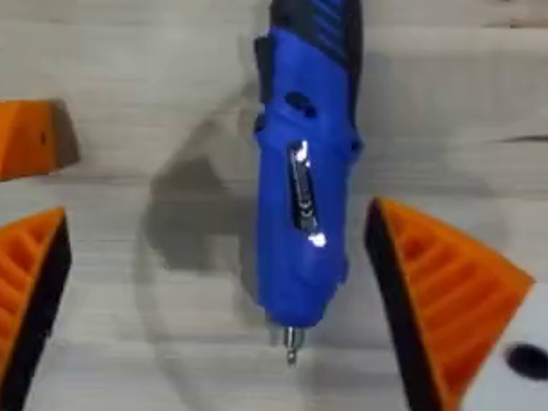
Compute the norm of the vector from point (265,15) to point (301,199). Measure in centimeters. Looks like 10.8 cm.
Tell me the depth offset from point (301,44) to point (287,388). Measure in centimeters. It's 5.8 cm deeper.
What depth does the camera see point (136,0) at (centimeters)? Approximately 35.9 cm.
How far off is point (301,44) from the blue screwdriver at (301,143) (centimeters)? Around 4.9 cm.
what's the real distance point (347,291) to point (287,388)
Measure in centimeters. That's roughly 6.6 cm.
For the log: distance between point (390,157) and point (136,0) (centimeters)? Around 16.6 cm.
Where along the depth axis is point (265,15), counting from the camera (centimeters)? It's 36.2 cm away.
